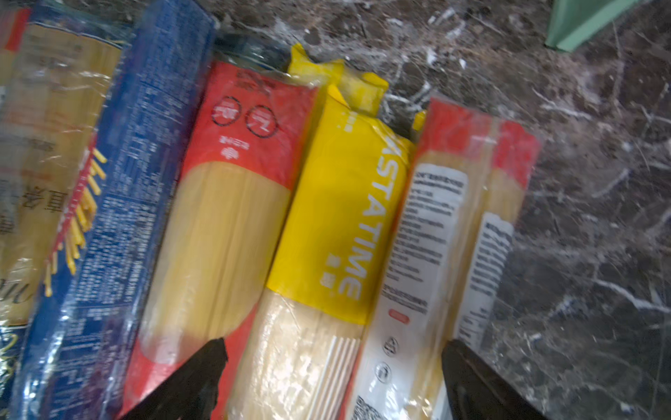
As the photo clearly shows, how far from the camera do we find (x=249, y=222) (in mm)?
153

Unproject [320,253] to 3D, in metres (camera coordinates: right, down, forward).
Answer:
(-0.008, 0.024, 0.167)

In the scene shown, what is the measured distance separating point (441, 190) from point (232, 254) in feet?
0.467

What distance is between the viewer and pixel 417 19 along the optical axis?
22.7 cm

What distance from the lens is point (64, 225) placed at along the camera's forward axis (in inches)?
5.41

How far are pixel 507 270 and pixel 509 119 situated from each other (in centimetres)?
13.2

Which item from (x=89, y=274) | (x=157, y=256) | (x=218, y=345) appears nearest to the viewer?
(x=218, y=345)

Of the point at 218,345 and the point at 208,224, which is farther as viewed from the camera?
the point at 208,224

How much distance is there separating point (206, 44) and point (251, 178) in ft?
0.307

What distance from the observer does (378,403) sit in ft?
0.470

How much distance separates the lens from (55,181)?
16.0cm

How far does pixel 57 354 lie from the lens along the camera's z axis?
125 mm

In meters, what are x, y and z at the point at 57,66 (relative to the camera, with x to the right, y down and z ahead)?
(-0.195, -0.101, 0.167)

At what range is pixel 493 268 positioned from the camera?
0.150 meters

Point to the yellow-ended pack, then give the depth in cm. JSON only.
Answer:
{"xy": [337, 203], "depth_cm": 17.1}

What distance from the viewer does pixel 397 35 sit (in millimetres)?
226

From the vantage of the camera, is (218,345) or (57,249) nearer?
(218,345)

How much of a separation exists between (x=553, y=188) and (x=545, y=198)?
1.1cm
